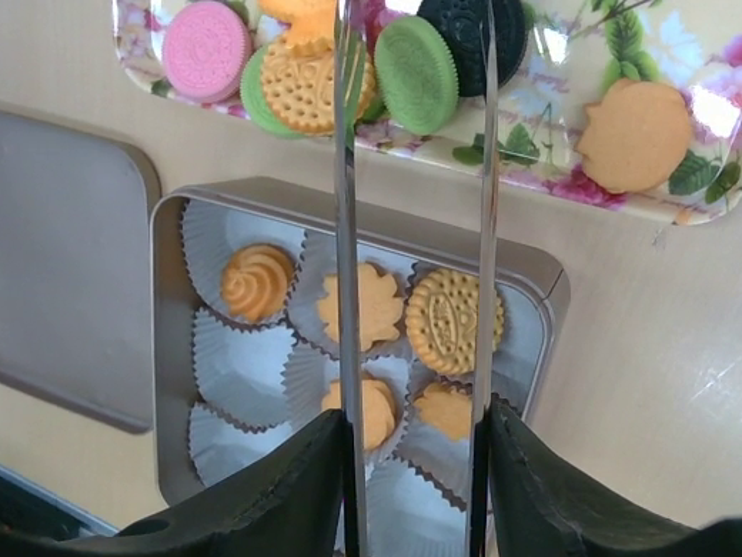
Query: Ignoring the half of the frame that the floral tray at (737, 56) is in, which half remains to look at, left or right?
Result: left
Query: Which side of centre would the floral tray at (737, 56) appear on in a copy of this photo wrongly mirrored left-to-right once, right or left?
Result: left
